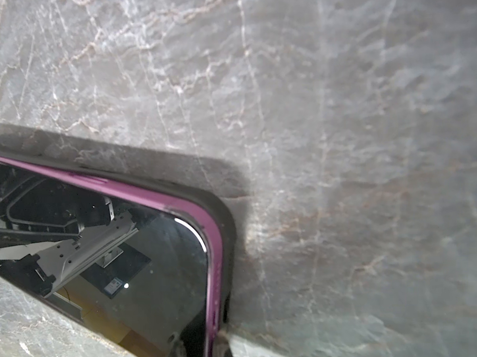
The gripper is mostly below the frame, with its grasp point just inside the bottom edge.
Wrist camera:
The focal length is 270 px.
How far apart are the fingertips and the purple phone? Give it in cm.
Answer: ~4.6 cm.
